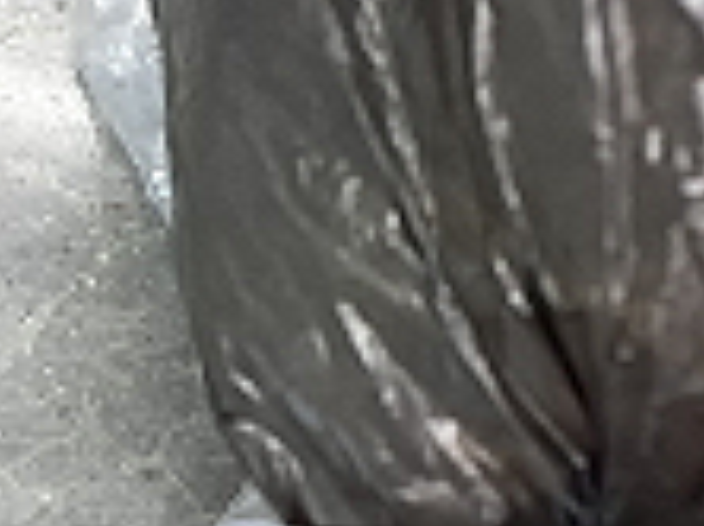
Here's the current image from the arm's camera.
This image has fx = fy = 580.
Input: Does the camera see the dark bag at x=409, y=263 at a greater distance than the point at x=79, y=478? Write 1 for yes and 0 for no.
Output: 0
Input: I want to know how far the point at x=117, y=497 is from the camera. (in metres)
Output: 0.276 metres
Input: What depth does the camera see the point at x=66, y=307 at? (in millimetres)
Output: 263 millimetres
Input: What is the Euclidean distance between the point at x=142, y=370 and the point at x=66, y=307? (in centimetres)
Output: 4.8 centimetres
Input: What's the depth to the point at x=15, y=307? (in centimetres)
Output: 25.2 centimetres
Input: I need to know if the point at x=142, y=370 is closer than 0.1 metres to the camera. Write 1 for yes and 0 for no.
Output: 0
